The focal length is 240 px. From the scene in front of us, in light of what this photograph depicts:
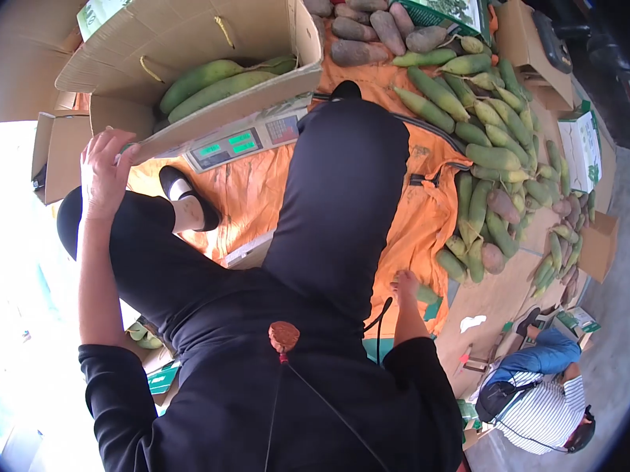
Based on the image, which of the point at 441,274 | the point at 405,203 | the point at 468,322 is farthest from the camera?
the point at 468,322

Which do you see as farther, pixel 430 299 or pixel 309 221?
pixel 430 299

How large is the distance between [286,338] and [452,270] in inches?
27.61

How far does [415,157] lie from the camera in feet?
2.08

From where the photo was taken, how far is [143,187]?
59.9cm

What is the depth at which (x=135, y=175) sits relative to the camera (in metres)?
0.59

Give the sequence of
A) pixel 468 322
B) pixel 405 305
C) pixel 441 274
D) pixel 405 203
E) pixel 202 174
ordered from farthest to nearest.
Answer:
pixel 468 322
pixel 441 274
pixel 405 203
pixel 202 174
pixel 405 305

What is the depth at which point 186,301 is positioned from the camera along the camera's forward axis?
0.34m

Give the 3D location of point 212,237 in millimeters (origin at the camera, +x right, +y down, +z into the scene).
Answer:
(-304, 4, 677)

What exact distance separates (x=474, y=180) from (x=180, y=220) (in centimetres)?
82.7

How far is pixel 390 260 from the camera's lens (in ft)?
2.33

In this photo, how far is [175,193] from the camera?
567 mm

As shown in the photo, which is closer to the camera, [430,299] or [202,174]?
[202,174]

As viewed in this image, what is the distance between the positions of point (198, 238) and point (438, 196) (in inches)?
29.15

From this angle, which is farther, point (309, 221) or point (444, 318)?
point (444, 318)

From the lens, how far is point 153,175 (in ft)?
1.96

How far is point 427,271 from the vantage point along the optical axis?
757 millimetres

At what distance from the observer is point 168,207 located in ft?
1.47

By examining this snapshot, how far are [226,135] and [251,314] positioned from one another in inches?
17.20

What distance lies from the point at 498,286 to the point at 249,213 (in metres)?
1.02

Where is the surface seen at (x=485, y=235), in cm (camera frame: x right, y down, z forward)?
(53.0, -0.2, 61.2)

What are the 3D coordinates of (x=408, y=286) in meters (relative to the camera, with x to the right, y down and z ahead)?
(0.254, 0.135, 0.609)

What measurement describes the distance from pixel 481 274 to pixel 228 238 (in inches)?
32.24
